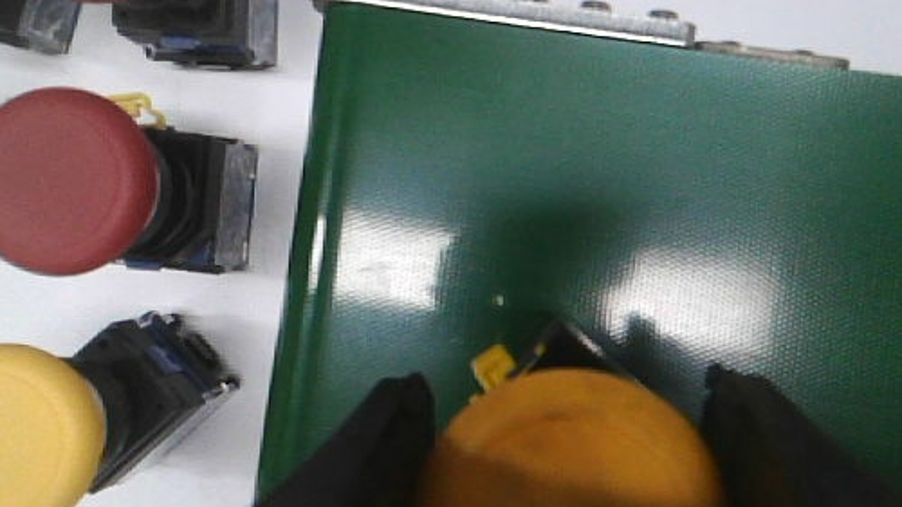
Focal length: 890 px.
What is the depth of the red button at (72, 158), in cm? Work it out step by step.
Actual size ≈ 3.7 cm
Edge pixels: (72, 89), (72, 273)
Size in the image = 273 - 89 = 184 px
Distance from the camera = focal length * actual size / size in the image = 890 * 3.7 / 184 = 17.9 cm
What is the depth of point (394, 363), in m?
0.18
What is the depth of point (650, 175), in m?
0.19
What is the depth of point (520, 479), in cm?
9.8
